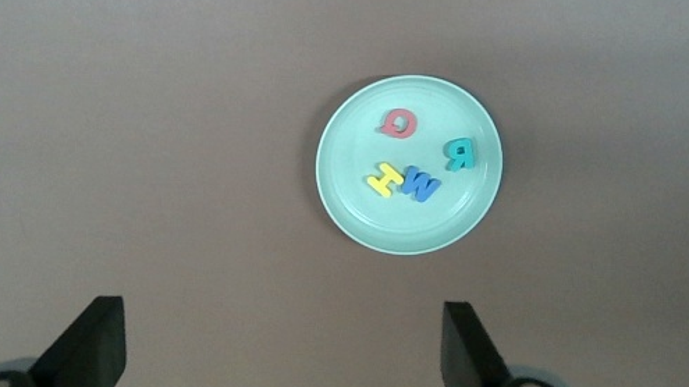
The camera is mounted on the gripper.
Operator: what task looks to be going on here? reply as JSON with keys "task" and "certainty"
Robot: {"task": "picking or placing colored letters on a plate", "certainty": "likely, but not confirmed from one frame"}
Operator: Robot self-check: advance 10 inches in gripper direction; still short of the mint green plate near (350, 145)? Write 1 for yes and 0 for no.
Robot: 1
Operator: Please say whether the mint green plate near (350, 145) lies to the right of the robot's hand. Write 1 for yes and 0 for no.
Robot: 1
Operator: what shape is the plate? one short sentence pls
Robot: The plate is round.
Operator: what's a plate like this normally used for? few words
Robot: serving or holding food
